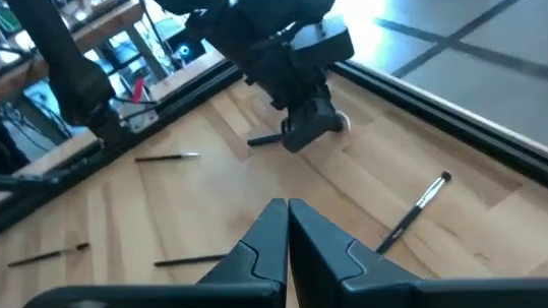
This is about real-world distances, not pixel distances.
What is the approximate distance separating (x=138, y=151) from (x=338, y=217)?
38.9 centimetres

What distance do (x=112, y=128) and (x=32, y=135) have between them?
1334 mm

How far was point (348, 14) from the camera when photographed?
2.488 m

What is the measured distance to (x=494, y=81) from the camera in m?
1.554

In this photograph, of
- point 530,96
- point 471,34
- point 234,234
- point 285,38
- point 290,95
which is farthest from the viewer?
point 471,34

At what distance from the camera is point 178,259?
38.5 cm

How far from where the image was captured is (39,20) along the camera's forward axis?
42.1 centimetres

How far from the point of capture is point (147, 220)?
0.453 m

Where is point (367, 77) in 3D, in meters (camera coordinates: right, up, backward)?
(0.132, 0.108, -0.476)

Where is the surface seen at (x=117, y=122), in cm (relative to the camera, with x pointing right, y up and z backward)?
(-27.7, 5.6, -57.4)

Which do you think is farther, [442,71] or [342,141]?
[442,71]

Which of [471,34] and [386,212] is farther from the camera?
[471,34]

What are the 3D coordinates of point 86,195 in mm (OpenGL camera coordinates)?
(-318, -71, -545)

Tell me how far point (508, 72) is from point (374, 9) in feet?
3.731

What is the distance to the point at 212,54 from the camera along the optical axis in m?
0.717

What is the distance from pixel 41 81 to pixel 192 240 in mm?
1369

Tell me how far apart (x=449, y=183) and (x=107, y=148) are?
53.7 cm

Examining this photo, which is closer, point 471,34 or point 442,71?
point 442,71

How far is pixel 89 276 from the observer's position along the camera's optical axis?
0.417 metres

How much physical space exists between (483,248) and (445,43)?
6.189 ft

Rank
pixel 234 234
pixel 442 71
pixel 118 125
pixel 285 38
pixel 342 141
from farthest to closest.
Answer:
1. pixel 442 71
2. pixel 118 125
3. pixel 342 141
4. pixel 234 234
5. pixel 285 38

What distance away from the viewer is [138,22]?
58.02 inches

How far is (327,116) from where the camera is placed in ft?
1.048
